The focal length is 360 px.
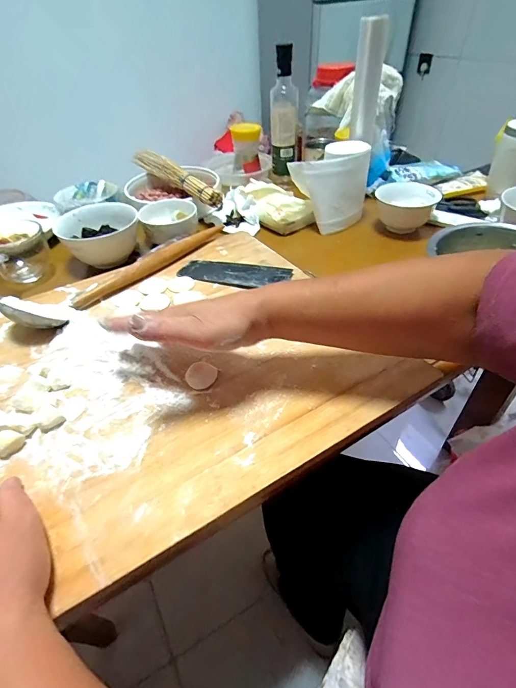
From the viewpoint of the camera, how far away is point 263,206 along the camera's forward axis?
0.718m

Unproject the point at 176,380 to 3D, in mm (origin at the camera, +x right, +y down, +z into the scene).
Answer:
(-93, 42, 418)

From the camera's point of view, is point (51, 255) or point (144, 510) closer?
point (144, 510)

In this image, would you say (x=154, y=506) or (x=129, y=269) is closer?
(x=154, y=506)

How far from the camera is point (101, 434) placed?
369 mm

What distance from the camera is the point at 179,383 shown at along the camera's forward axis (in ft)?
1.364

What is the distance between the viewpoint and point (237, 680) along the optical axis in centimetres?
88.0

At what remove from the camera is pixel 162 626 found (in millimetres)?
914

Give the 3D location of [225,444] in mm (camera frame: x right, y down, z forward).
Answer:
(-32, 99, 358)

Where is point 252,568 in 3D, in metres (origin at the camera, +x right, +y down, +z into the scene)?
(-0.016, 0.620, 1.004)

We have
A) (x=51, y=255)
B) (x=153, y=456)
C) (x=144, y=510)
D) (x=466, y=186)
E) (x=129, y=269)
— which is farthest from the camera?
(x=466, y=186)

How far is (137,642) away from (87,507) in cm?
83.2

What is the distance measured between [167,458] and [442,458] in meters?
1.103

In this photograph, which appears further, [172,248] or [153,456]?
[172,248]

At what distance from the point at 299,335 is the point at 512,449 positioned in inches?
7.63

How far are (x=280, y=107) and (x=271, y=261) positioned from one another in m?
0.407

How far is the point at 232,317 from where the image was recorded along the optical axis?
0.334m

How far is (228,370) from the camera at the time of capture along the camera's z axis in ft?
1.387

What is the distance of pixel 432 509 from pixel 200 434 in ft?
0.702

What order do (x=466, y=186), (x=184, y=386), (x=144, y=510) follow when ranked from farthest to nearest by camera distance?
(x=466, y=186) > (x=184, y=386) > (x=144, y=510)

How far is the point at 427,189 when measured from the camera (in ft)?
2.253

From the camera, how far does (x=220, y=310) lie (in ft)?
1.104

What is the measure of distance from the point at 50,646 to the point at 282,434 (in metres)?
0.226
